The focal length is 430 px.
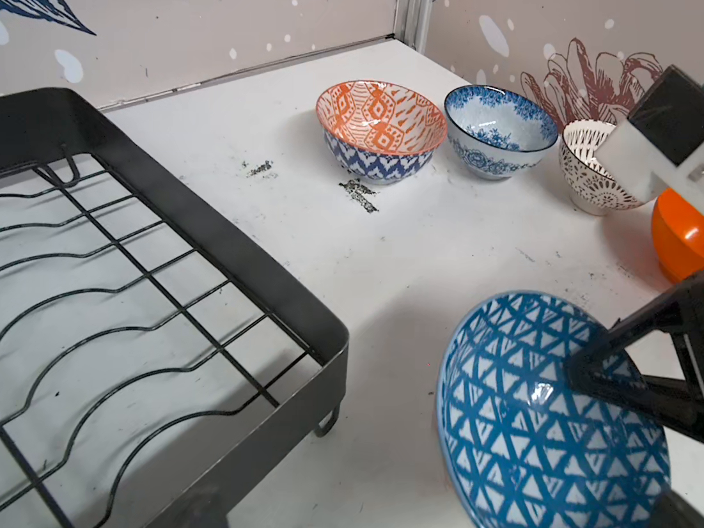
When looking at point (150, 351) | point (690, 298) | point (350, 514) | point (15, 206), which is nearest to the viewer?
point (690, 298)

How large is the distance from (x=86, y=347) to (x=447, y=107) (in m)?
0.338

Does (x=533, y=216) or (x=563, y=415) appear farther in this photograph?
(x=533, y=216)

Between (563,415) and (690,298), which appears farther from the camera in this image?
(563,415)

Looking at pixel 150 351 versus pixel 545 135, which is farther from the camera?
pixel 545 135

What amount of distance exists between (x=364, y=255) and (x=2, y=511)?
235mm

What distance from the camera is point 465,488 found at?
7.09 inches

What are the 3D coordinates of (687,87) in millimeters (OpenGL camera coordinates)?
(131, 65, -147)

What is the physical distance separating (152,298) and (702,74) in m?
0.576

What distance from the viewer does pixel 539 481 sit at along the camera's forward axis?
0.633 ft

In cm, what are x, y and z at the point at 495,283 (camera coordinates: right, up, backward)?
(12.1, -1.5, -34.2)

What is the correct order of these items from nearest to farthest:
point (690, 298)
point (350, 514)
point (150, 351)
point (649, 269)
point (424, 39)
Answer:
point (690, 298), point (350, 514), point (150, 351), point (649, 269), point (424, 39)

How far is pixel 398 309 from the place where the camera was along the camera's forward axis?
0.320 metres

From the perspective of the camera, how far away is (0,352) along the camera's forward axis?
278mm

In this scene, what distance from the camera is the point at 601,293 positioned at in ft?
1.120

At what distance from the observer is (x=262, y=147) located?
43.8cm

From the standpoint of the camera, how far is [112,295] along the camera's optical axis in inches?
12.18

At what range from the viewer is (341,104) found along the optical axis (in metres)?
0.423

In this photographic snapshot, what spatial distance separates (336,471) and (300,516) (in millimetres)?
26

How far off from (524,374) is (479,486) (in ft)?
0.193

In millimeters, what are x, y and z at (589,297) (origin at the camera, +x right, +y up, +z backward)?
(204, -27, -338)

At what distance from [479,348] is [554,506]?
0.246 feet

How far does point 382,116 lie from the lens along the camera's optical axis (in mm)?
441
